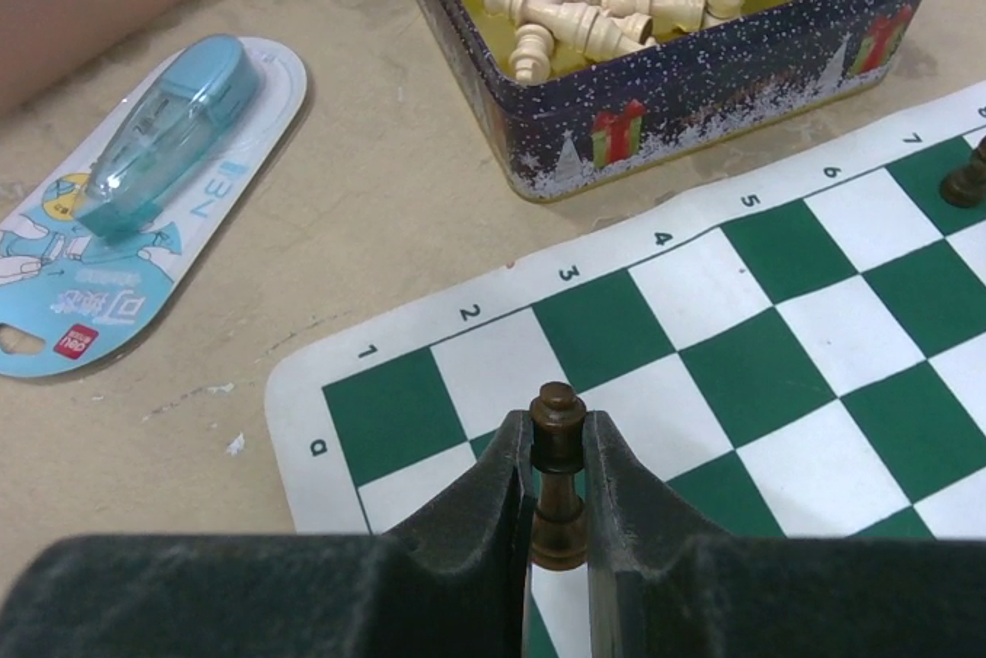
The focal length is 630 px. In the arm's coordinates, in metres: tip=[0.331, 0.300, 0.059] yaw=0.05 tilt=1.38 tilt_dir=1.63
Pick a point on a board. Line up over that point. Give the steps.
Board: at (834, 377)
Where the gripper would land: (558, 424)
Offset right in the picture ≈ 0.088 m
Offset up in the picture ≈ 0.034 m
Picture right, in the arm's axes = (cos(yaw), sin(yaw)) = (cos(0.05), sin(0.05)) = (0.999, 0.050)
Picture up, in the arm's axes = (-sin(yaw), cos(yaw)) = (-0.050, 0.999)
Move = offset right * picture right + offset up * picture up = 0.088 * (0.999, 0.050) + 0.034 * (-0.050, 0.999) = (0.086, 0.038) m
Goal = tip + move = (0.331, 0.300) + (0.086, 0.038) = (0.417, 0.338) m
Distance to move = sqrt(0.086^2 + 0.038^2) = 0.094 m
Already lined up (within 0.02 m)? 0.094 >= 0.02, so no
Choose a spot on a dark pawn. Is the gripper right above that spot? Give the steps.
Dark pawn: at (967, 182)
Where the gripper would land: (558, 424)
Offset right in the picture ≈ 0.146 m
Offset up in the picture ≈ 0.106 m
Picture right, in the arm's axes = (cos(yaw), sin(yaw)) = (cos(0.05), sin(0.05)) = (0.999, 0.050)
Picture up, in the arm's axes = (-sin(yaw), cos(yaw)) = (-0.050, 0.999)
Move = offset right * picture right + offset up * picture up = 0.146 * (0.999, 0.050) + 0.106 * (-0.050, 0.999) = (0.141, 0.113) m
Goal = tip + move = (0.331, 0.300) + (0.141, 0.113) = (0.472, 0.413) m
Distance to move = sqrt(0.141^2 + 0.113^2) = 0.181 m
Lined up (within 0.02 m)? 0.181 >= 0.02, so no
